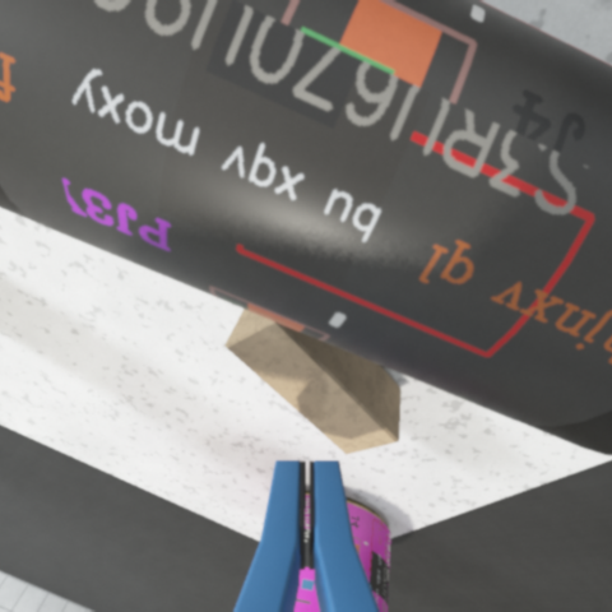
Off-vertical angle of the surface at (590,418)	77 deg
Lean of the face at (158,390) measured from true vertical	90 deg
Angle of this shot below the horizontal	49 deg
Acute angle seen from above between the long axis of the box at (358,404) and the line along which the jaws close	50 deg
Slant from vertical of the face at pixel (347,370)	0 deg
